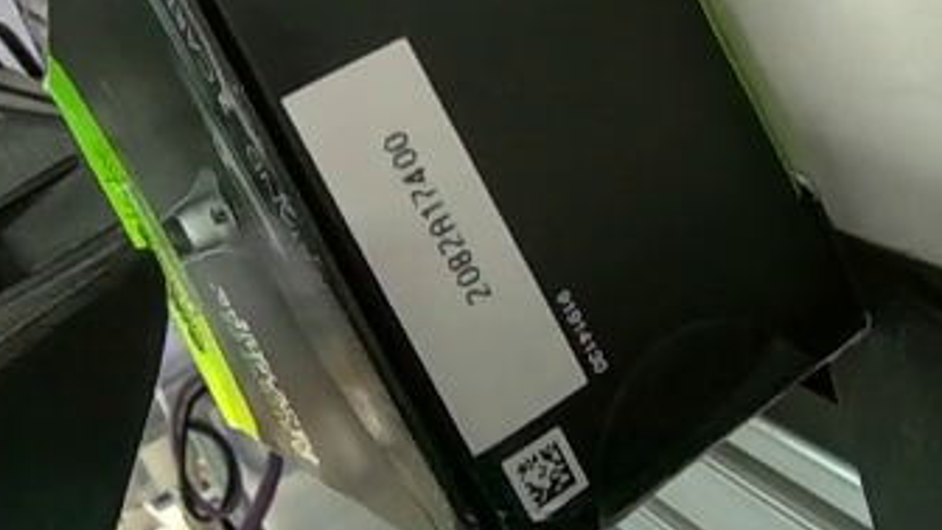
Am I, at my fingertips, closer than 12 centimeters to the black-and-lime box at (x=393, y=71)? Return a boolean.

true

